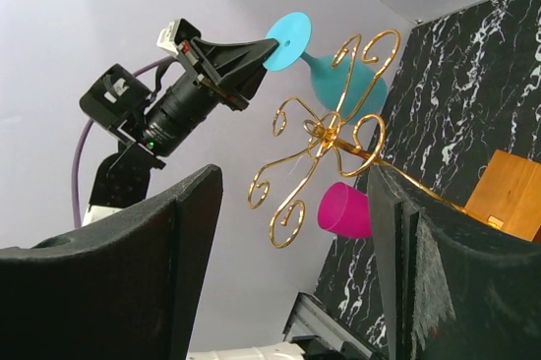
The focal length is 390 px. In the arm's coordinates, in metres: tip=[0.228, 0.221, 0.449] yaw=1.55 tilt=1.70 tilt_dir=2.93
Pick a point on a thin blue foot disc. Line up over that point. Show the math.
Thin blue foot disc: at (291, 30)
Where the gripper would land: right of the image
Error right in the image ≈ -0.069 m
Error up in the image ≈ 0.308 m
Image right, in the arm's axes = (cos(yaw), sin(yaw)) = (cos(1.55), sin(1.55)) = (0.021, 1.000)
Image up, in the arm's axes = (-sin(yaw), cos(yaw)) = (-1.000, 0.021)
Move = error right × image right + error up × image up = -0.069 × (0.021, 1.000) + 0.308 × (-1.000, 0.021) = (-0.309, -0.063) m
New position = tip + move = (0.228, 0.221) + (-0.309, -0.063) = (-0.081, 0.158) m
Length of the move = √((-0.309)² + (-0.063)²) = 0.315 m
Lined up already (within 0.02 m)? 0.315 ≥ 0.02, so no
